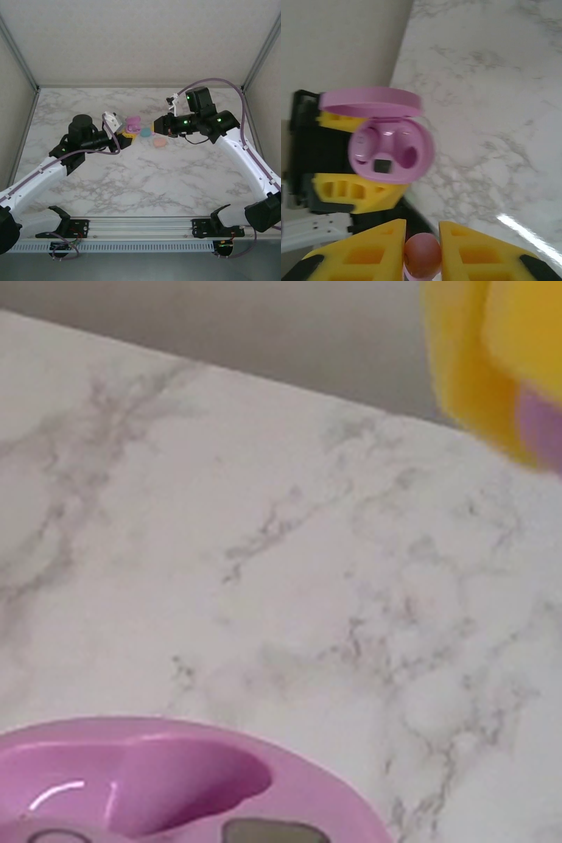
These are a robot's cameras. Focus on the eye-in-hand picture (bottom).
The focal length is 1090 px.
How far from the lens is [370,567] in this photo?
0.581m

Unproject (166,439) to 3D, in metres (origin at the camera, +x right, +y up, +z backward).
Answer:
(-0.070, 0.073, -0.661)

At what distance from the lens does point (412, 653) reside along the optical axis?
532 mm

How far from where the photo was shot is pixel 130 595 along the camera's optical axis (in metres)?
0.544

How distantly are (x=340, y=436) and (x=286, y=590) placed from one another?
6.09 inches

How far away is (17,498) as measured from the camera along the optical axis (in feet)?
1.969

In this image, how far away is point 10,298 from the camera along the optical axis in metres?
0.850

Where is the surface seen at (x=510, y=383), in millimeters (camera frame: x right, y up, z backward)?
(24, 18, -121)

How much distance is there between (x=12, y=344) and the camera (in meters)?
0.736

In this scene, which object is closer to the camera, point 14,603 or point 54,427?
point 14,603

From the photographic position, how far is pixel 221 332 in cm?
79.8

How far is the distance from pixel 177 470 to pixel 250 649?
15.3 centimetres

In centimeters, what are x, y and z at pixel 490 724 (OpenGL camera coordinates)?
(9.2, -7.3, -50.0)

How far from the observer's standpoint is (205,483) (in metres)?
0.628

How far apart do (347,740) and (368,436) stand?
0.836 ft

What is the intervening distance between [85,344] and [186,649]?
30.7 centimetres

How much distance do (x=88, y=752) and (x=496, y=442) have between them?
0.185 feet

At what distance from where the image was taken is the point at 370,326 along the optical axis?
75.7 centimetres

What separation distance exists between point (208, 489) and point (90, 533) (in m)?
0.077
